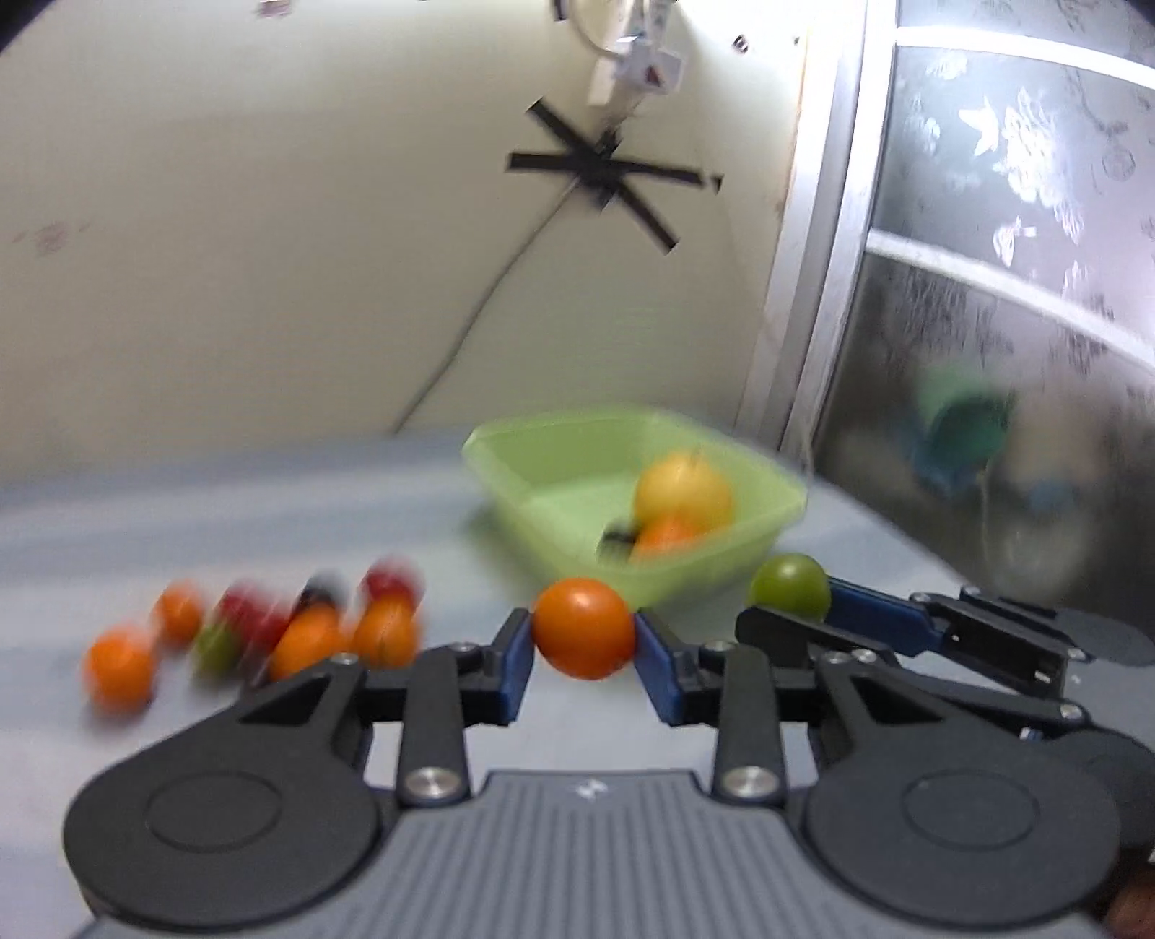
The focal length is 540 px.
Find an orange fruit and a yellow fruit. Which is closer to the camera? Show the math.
Orange fruit: pixel (583, 628), depth ≈ 13.8 cm
Yellow fruit: pixel (683, 490), depth ≈ 30.2 cm
Comparison: 13.8 < 30.2
Answer: orange fruit
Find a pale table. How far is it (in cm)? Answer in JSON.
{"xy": [217, 505], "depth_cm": 31.7}
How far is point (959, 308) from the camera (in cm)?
42.6
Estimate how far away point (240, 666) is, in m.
0.191
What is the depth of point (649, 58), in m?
0.325
